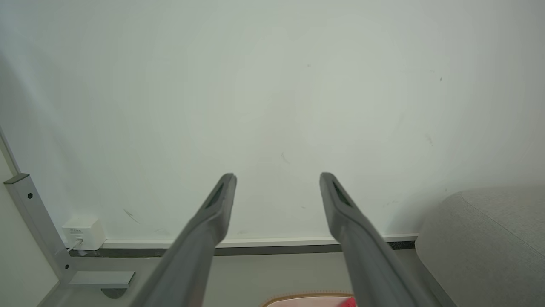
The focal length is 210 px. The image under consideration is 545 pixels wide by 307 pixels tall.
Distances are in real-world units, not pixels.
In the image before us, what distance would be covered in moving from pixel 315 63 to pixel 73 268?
0.844m

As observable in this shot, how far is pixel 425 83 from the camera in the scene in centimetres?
53.7

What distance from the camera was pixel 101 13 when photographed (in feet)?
1.413

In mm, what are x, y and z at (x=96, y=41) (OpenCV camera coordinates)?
(-403, -275, 451)

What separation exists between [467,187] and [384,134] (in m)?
0.399

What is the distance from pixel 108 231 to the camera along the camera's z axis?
2.148ft

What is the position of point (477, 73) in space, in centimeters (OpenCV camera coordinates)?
(55.3, -23.8, 53.4)

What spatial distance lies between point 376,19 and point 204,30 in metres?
0.396

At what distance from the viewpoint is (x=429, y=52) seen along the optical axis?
50.6 cm

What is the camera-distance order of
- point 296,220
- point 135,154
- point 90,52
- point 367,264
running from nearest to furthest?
point 367,264 < point 90,52 < point 135,154 < point 296,220

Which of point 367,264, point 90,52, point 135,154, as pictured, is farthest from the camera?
point 135,154

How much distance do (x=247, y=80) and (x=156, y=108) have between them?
241 millimetres

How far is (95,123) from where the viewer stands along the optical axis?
1.712 ft

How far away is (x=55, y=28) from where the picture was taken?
432 mm

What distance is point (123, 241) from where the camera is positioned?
0.670 m

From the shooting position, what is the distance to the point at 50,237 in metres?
0.483

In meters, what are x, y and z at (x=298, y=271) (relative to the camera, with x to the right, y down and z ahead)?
(0.085, 0.362, 0.681)

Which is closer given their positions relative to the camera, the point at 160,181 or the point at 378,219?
the point at 160,181

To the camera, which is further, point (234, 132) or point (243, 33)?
point (234, 132)

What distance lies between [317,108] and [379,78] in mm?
172

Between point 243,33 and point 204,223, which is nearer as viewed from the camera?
point 204,223

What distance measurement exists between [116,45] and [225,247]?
2.117 feet

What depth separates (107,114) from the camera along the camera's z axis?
0.516 m
